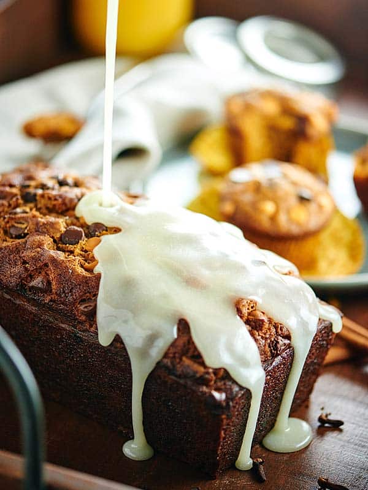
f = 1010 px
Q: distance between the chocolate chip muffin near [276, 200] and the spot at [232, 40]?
0.26m.
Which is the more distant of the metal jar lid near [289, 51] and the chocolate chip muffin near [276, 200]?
The metal jar lid.
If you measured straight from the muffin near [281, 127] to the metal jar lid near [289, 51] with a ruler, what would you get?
0.14m.
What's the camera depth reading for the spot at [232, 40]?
0.79m.
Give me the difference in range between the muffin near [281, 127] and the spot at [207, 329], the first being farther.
0.22m.
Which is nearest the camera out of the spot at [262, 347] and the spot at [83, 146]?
The spot at [262, 347].
